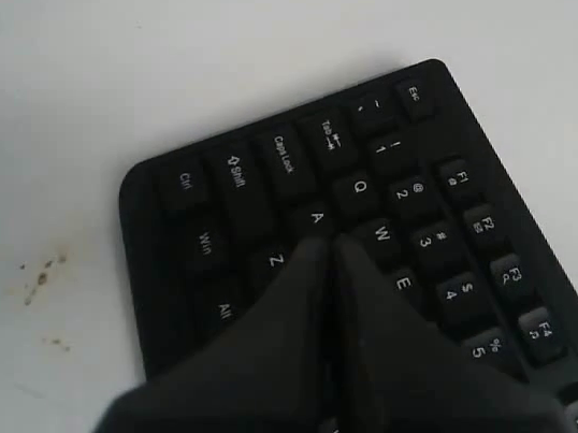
Left or right: which way must the jaws travel to line up with the keyboard at x=386, y=161?
a. right
b. left
a. right
Estimate how much forward motion is left before the fingertips draw even with the keyboard at x=386, y=161.
a. 8.5cm
b. 4.7cm
c. 15.3cm
d. 27.7cm
a. 8.5cm
